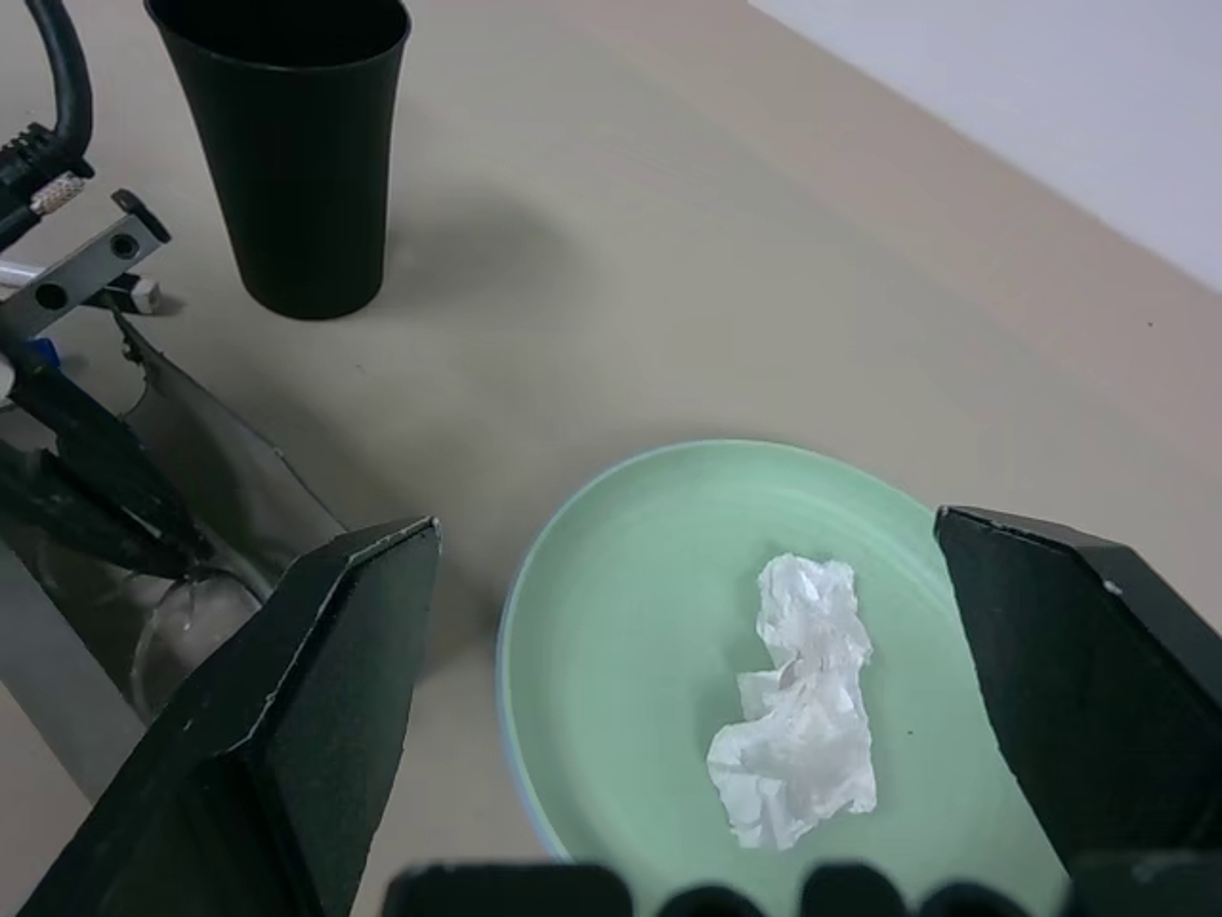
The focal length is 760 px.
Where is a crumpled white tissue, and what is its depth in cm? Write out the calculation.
Location: (802, 700)
Edge pixels: (784, 555), (792, 845)
Size in pixels = sqrt((792 - 784)^2 + (845 - 555)^2) = 290 px
Real size: about 9.3 cm
Depth = focal length * real size / size in pixels = 760 * 9.3 / 290 = 24.4 cm
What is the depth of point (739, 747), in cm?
23.0
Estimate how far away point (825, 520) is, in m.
0.299
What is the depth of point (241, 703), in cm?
6.1
